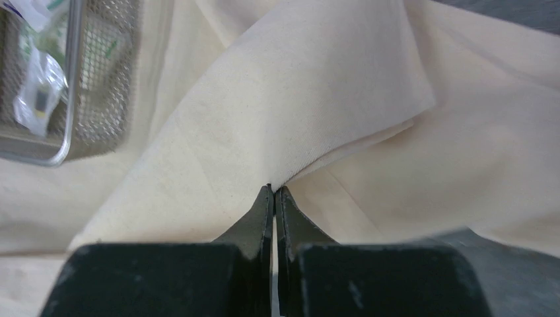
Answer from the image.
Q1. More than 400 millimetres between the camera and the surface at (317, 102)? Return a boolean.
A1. false

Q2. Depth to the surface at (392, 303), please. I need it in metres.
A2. 0.030

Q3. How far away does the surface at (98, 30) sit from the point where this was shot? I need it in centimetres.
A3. 26.9

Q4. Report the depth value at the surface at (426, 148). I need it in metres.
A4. 0.212

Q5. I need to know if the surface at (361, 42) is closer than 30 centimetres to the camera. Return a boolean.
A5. true

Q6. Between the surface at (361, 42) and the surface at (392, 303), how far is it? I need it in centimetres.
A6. 19.3

